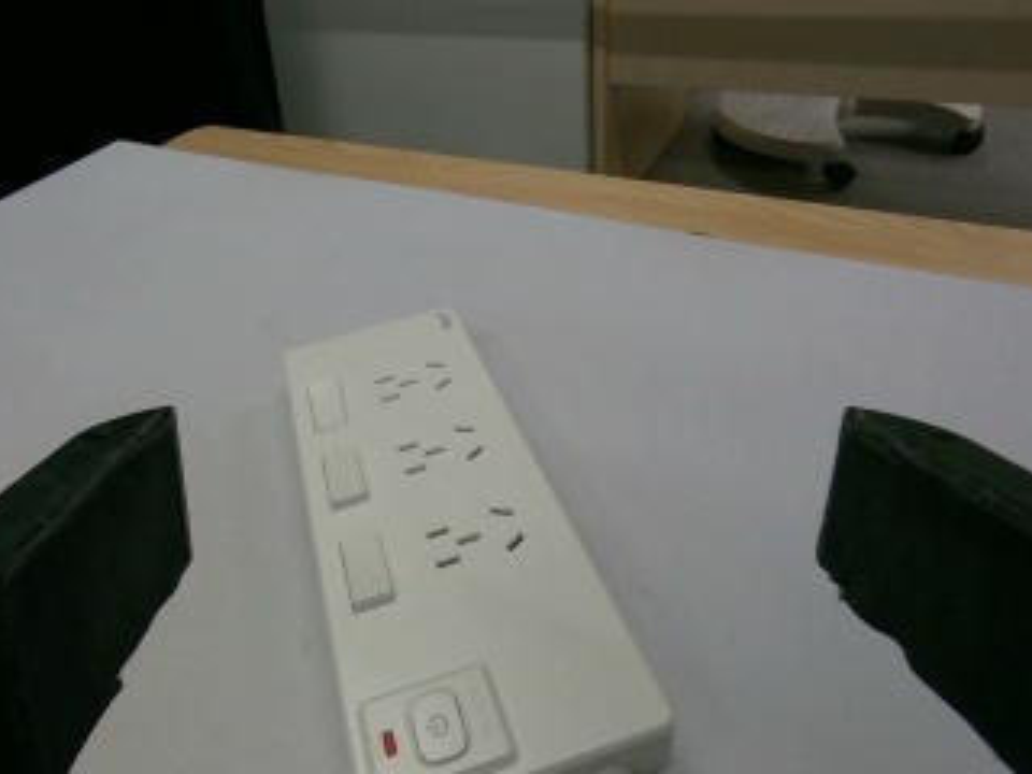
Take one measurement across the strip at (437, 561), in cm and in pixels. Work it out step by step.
True size ~ 8.5 cm
Endpoints: (320, 584), (574, 536)
Size in pixels = sqrt((574 - 320)**2 + (584 - 536)**2) = 258 px
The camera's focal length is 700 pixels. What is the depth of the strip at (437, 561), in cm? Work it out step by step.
Distance from the camera = focal length * true size / size in pixels = 700 * 8.5 / 258 = 23.1 cm
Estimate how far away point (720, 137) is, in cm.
192.8
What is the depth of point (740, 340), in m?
0.331
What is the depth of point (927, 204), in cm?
154.5
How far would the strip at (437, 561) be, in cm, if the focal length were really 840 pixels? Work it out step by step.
Distance from the camera = focal length * true size / size in pixels = 840 * 8.5 / 258 = 27.7 cm
